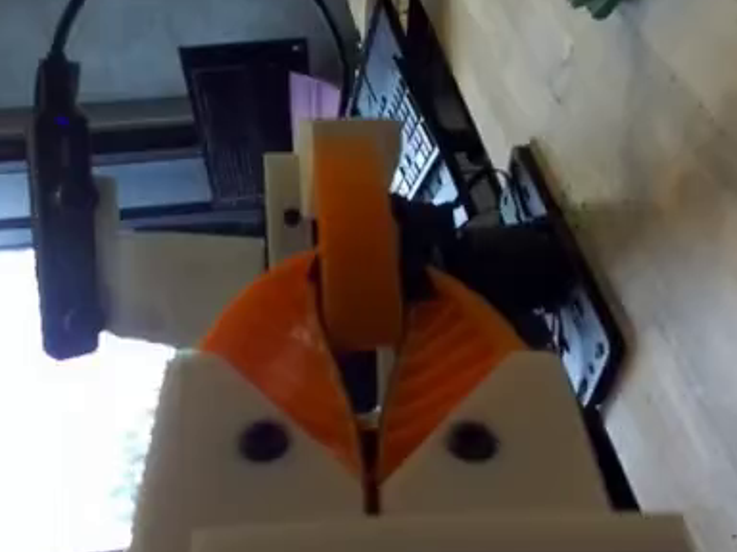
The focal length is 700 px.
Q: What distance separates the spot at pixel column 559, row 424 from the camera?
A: 0.145 metres
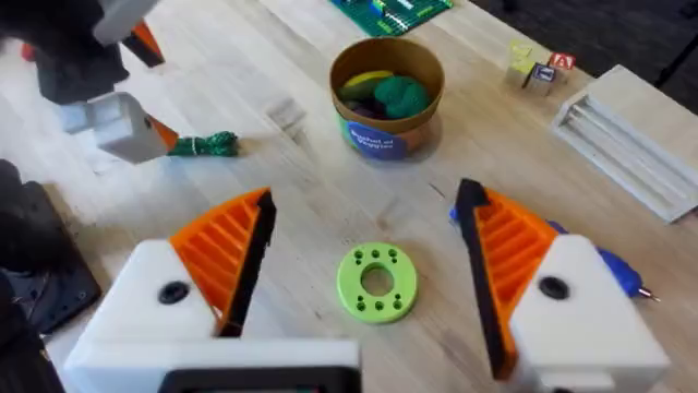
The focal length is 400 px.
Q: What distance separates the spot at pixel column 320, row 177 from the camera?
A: 0.534 metres
